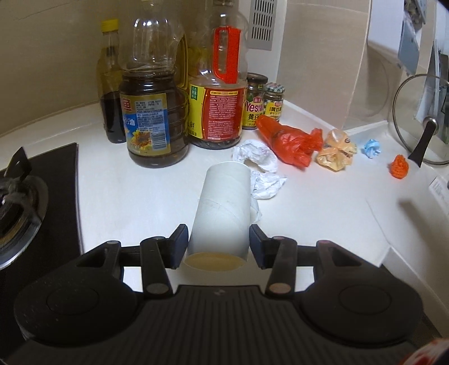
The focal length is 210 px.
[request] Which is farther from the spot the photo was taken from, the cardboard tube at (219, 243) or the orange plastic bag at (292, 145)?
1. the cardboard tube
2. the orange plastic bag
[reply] 2
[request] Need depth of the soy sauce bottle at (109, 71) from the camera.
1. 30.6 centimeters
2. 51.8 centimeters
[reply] 1
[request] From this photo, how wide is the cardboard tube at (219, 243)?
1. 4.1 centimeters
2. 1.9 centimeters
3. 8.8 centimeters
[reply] 1
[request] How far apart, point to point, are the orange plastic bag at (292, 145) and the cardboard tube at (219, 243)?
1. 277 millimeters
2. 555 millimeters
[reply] 1
